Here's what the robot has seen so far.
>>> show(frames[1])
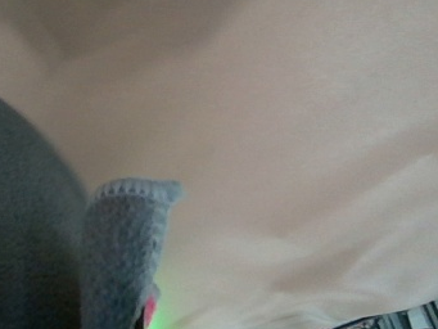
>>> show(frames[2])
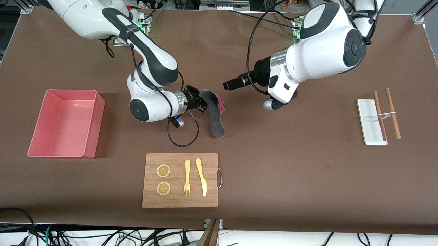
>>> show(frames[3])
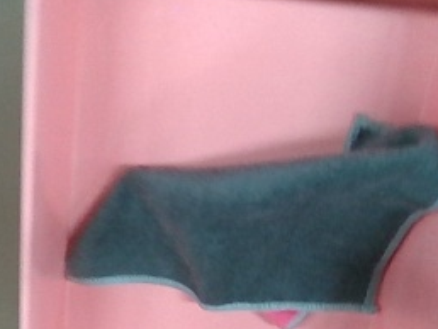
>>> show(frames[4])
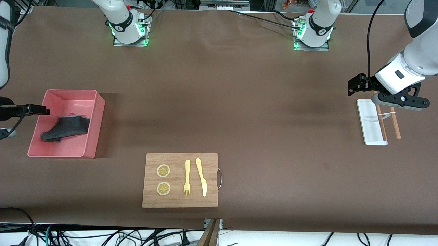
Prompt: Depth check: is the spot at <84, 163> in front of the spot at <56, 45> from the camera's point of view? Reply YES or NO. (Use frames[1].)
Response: NO

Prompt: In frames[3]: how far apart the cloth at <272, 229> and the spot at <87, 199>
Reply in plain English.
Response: Best guess: 126 millimeters.

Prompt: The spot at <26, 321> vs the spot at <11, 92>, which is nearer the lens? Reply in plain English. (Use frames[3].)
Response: The closer one is the spot at <26, 321>.

